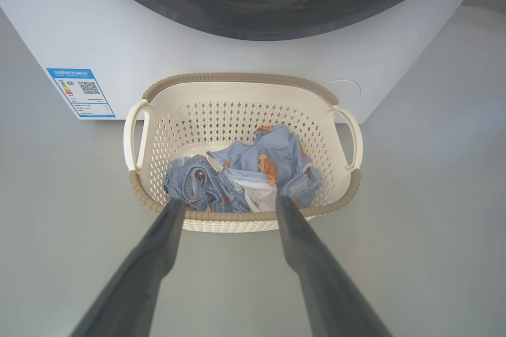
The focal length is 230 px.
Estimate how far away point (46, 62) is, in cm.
31.2
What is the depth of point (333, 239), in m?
0.36
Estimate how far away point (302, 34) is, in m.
0.26
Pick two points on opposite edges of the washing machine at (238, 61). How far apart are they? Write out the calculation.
Real size ≈ 54.9 cm
Opposite edges: (37, 61), (413, 61)
Apparent size = 413 - 37 = 376 px
